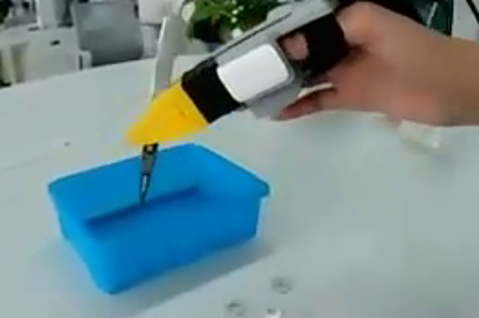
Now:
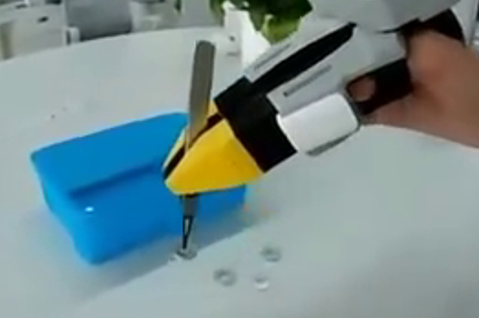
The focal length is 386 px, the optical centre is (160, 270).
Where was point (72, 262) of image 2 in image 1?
[88, 291]
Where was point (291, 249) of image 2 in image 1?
[302, 279]
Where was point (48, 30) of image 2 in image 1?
[60, 53]
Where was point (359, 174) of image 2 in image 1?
[367, 202]
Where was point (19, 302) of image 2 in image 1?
out of view
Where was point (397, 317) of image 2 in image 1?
out of view
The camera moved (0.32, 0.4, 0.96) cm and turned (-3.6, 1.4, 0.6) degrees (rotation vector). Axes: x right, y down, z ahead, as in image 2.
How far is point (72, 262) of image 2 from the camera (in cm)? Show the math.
In image 1: (88, 291)
Lens distortion: small
Without the rotation = (88, 291) rotated by (3.6, -1.4, -0.6) degrees = (78, 268)
Shift in x = 78 - 72 = 6 px, too small to triangulate
Depth ≈ 30.1 cm
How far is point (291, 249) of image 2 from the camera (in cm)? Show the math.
In image 1: (302, 279)
Lens distortion: too large to triangulate
Depth ≈ 30.6 cm
